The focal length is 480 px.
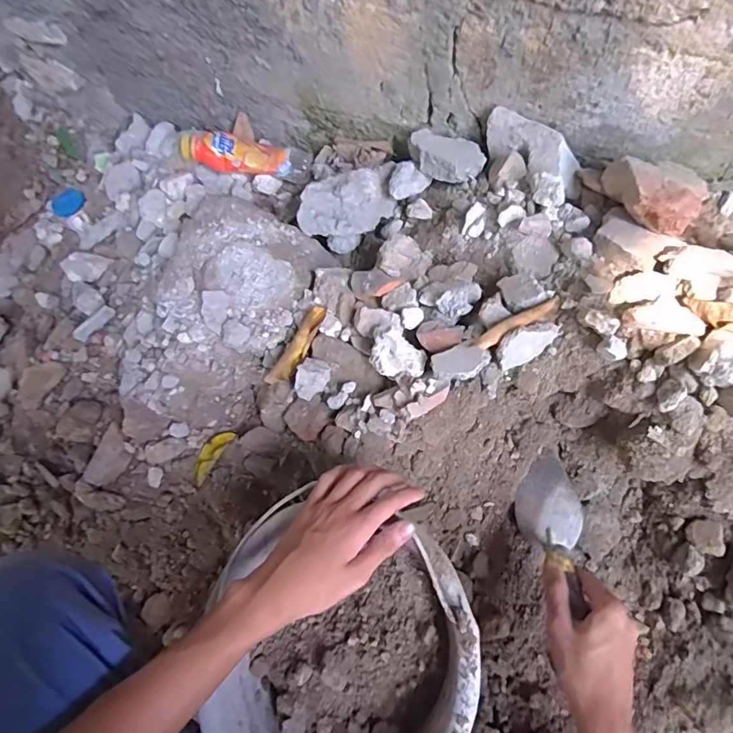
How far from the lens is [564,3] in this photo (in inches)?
17.86

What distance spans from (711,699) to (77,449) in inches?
32.28

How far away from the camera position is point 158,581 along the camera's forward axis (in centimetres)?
67.4

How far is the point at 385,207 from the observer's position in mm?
691

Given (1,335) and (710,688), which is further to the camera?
(1,335)

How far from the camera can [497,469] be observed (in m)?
0.566

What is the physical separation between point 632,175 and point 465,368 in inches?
11.14

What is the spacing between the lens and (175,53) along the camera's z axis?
66.4 centimetres

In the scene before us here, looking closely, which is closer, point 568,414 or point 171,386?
point 568,414

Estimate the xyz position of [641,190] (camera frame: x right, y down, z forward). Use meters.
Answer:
(0.292, -0.188, 0.491)

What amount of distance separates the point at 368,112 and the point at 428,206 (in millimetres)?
156

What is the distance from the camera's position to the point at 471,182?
631mm

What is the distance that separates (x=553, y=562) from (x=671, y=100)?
0.515 metres

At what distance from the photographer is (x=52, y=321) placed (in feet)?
2.561

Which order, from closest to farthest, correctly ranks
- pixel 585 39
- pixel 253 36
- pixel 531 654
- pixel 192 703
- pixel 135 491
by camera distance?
1. pixel 192 703
2. pixel 585 39
3. pixel 531 654
4. pixel 253 36
5. pixel 135 491

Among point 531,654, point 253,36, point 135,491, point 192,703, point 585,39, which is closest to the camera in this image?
point 192,703

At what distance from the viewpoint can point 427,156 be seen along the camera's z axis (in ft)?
2.094

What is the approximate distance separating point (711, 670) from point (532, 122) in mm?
639

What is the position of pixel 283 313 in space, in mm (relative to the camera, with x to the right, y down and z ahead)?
(-101, -68, 610)

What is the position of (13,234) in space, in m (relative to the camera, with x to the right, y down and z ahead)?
(-0.595, -0.225, 0.860)

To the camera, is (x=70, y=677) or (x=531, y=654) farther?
(x=531, y=654)

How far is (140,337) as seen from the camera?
2.222 feet

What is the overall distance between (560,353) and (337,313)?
26.4cm
